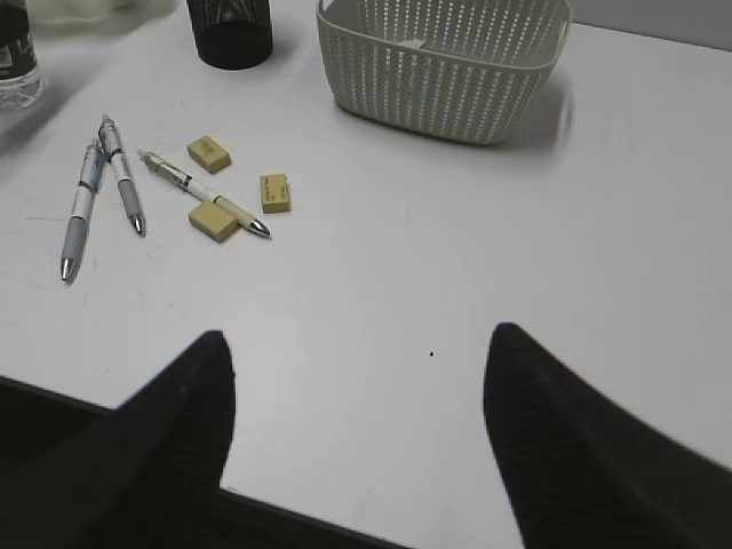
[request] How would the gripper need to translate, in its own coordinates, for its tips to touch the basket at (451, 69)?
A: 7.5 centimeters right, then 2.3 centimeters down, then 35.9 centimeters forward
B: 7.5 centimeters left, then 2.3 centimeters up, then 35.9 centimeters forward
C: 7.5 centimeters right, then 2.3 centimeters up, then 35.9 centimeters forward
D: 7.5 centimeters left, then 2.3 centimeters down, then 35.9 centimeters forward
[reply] C: 7.5 centimeters right, then 2.3 centimeters up, then 35.9 centimeters forward
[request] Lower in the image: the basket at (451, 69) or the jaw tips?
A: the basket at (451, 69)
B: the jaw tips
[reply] B: the jaw tips
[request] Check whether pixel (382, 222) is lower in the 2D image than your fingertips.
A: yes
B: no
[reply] B: no
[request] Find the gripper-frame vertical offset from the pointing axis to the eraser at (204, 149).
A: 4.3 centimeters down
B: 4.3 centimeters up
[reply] A: 4.3 centimeters down
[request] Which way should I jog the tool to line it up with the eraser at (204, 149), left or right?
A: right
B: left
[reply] B: left
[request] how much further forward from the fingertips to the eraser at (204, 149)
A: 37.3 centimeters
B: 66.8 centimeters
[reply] A: 37.3 centimeters
